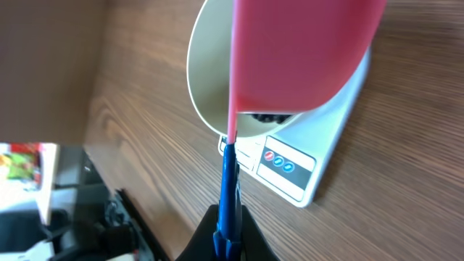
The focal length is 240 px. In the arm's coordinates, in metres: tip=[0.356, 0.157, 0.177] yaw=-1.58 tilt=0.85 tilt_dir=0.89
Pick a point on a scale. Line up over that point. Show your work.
Scale: at (284, 158)
Going straight down, the gripper lands at: (353, 174)
Gap right in the picture: about -0.068 m
Gap up in the picture: about 0.013 m
Picture right, in the arm's axes = (cos(yaw), sin(yaw)) = (cos(-1.58), sin(-1.58)) = (-0.009, -1.000)
Picture up, in the arm's axes = (-sin(yaw), cos(yaw)) = (1.000, -0.009)
Move = gap right * picture right + gap up * picture up = -0.068 * (-0.009, -1.000) + 0.013 * (1.000, -0.009) = (0.014, 0.068) m
Target = tip + move = (0.356, 0.157) + (0.014, 0.068) = (0.370, 0.225) m
Length of the move = sqrt(0.014^2 + 0.068^2) = 0.069 m
Lined up before the move (within 0.02 m)? 0.069 >= 0.02, so no
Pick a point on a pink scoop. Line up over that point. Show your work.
Pink scoop: at (301, 39)
Going straight down, the gripper lands at: (353, 174)
Gap right in the picture: about 0.030 m, ignoring height (the point only appears left of the landing spot because of the viewpoint)
Gap up in the picture: about 0.064 m
Picture right, in the arm's axes = (cos(yaw), sin(yaw)) = (cos(-1.58), sin(-1.58)) = (-0.009, -1.000)
Picture up, in the arm's axes = (-sin(yaw), cos(yaw)) = (1.000, -0.009)
Move = gap right * picture right + gap up * picture up = 0.030 * (-0.009, -1.000) + 0.064 * (1.000, -0.009) = (0.064, -0.031) m
Target = tip + move = (0.356, 0.157) + (0.064, -0.031) = (0.420, 0.126) m
Length of the move = sqrt(0.064^2 + (-0.031)^2) = 0.071 m
Lined up before the move (within 0.02 m)? 0.071 >= 0.02, so no
